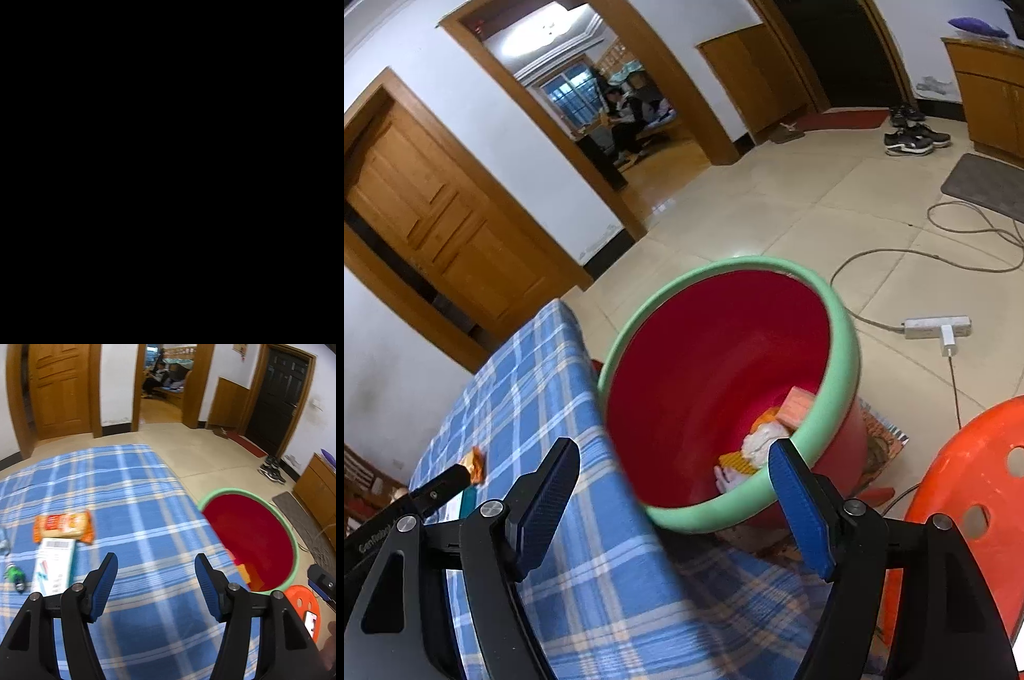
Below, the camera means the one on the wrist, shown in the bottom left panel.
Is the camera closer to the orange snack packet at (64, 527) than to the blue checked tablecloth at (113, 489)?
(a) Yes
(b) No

a

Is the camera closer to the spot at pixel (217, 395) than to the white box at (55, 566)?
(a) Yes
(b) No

b

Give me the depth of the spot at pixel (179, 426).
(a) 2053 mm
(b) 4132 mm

a

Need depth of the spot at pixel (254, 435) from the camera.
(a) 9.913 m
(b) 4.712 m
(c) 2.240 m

c

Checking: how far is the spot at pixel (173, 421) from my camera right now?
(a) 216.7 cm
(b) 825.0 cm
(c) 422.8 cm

a

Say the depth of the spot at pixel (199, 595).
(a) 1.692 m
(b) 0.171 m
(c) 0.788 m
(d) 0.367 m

b

